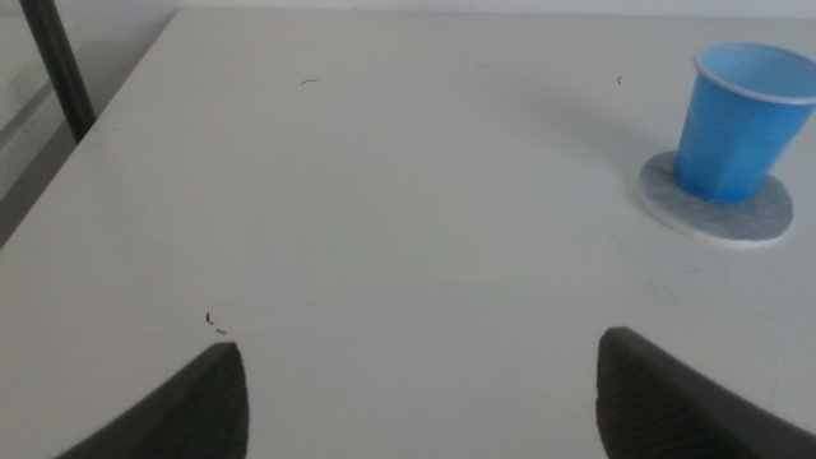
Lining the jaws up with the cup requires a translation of 0.172 m right and 0.027 m up.
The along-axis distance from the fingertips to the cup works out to 0.198 m.
